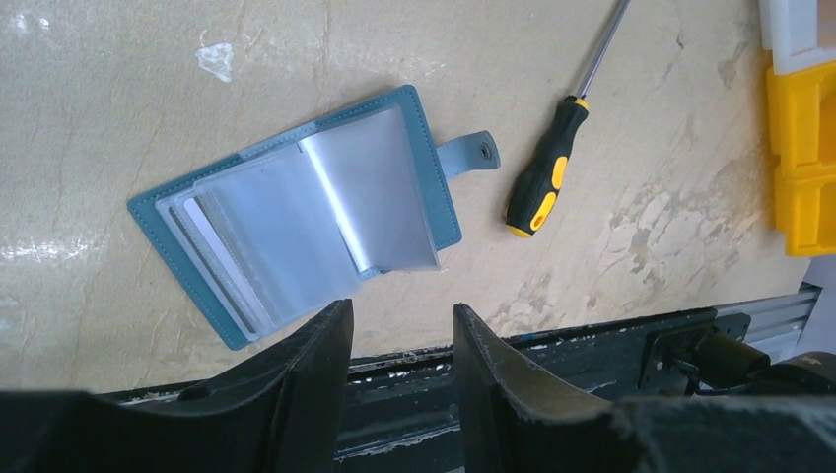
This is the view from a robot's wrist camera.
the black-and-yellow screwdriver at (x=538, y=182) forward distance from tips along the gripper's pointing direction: 14.0 cm
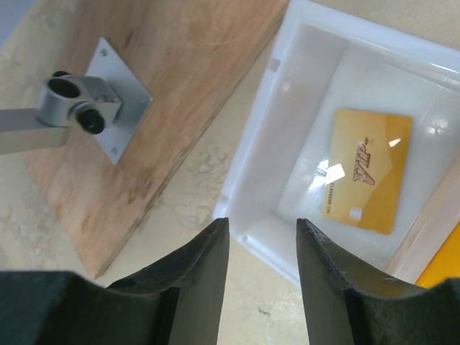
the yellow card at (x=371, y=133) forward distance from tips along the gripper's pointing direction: 9.4 cm
